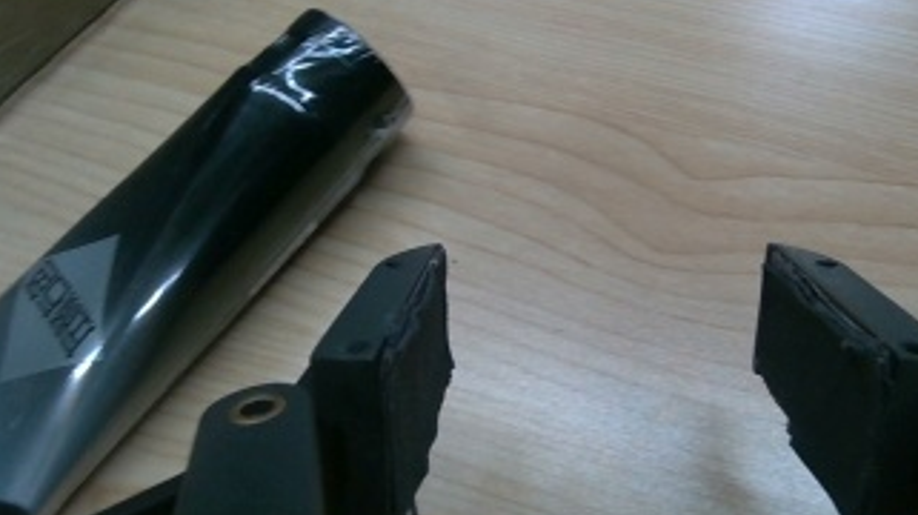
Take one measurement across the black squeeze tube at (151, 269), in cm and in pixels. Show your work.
True size ≈ 4.0 cm
Endpoints: (89, 213), (218, 331)
Size in the image = sqrt((218 - 89)^2 + (331 - 213)^2) = 175 px
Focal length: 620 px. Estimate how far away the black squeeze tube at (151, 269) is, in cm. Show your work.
Distance = focal length * true size / size in the image = 620 * 4.0 / 175 = 14.2 cm
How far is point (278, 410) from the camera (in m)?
0.066
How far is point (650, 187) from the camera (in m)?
0.167
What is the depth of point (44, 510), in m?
0.129
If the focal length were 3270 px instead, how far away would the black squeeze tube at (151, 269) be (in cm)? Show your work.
Distance = focal length * true size / size in the image = 3270 * 4.0 / 175 = 74.7 cm
